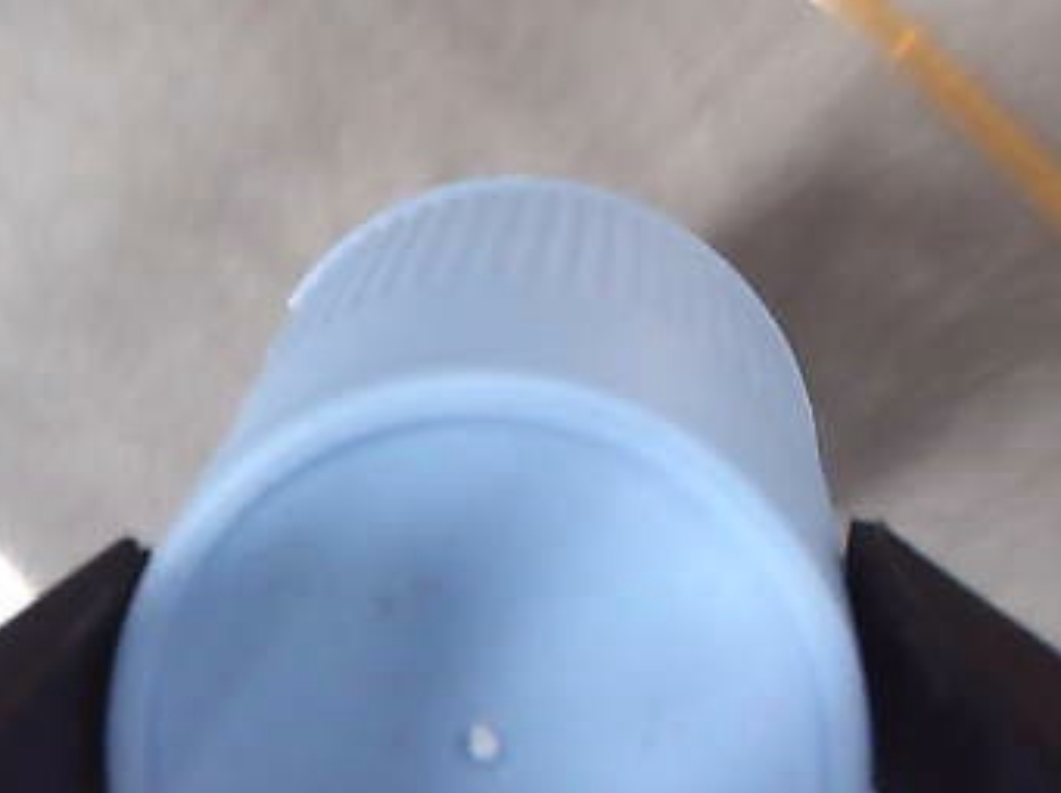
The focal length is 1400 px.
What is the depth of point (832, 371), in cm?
33.8
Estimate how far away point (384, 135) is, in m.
0.35
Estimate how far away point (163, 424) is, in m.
0.36
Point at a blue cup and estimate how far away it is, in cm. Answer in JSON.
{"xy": [483, 707], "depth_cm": 10.9}
